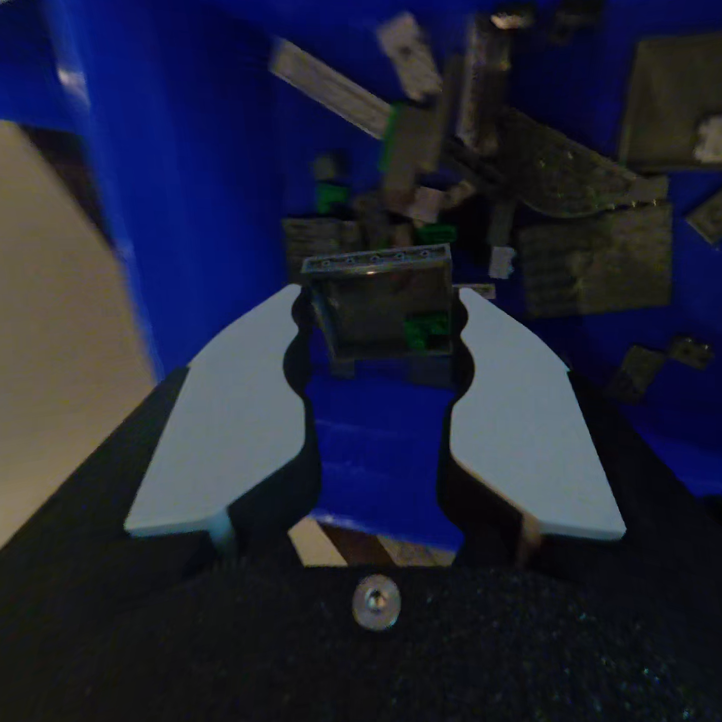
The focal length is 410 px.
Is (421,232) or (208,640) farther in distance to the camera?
(421,232)

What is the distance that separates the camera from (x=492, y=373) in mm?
90

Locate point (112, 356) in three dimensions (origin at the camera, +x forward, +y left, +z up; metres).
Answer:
(0.275, 0.159, 0.006)

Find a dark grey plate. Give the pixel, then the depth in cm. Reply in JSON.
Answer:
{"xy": [382, 302], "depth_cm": 14.8}

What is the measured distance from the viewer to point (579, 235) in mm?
181

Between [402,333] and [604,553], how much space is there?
0.105 m

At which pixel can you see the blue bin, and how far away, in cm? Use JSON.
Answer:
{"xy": [192, 149], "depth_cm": 16.3}

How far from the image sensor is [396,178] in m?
0.191

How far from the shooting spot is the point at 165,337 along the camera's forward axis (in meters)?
0.170

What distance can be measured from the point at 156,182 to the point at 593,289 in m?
0.197

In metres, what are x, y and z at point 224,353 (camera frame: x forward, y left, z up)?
(0.097, 0.031, 0.003)

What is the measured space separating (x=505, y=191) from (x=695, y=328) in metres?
0.113

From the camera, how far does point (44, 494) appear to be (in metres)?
0.372

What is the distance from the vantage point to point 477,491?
0.229ft

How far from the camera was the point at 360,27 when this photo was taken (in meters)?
0.172

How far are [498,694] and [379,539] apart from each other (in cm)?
25.4

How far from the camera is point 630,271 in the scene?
0.595ft
